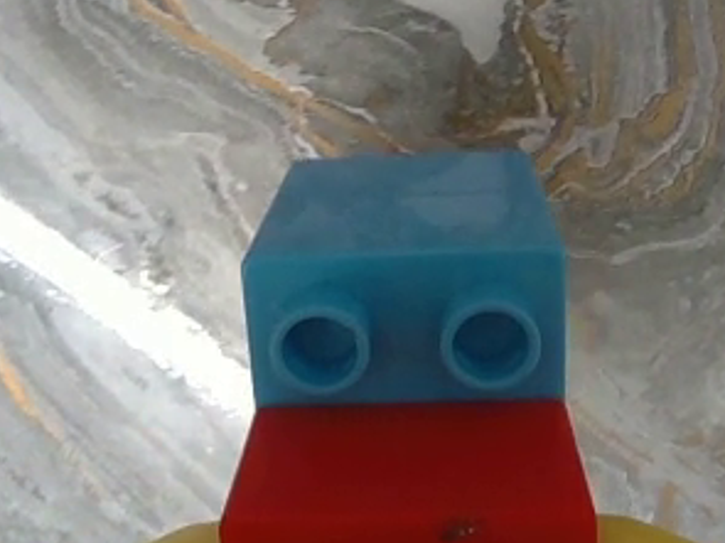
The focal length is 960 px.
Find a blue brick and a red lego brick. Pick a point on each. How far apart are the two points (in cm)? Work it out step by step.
Blue brick: pixel (406, 273), depth ≈ 9.5 cm
Red lego brick: pixel (406, 541), depth ≈ 8.1 cm
Difference in the image plane ≈ 2.2 cm
Depth difference = 9.5 - 8.1 = 1.4 cm
Straight-line distance = sqrt(difference in the image plane^2 + depth difference^2) = sqrt(2.2^2 + 1.4^2) = 2.6 cm
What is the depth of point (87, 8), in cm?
16.3
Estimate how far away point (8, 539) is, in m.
0.195
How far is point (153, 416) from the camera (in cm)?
18.6
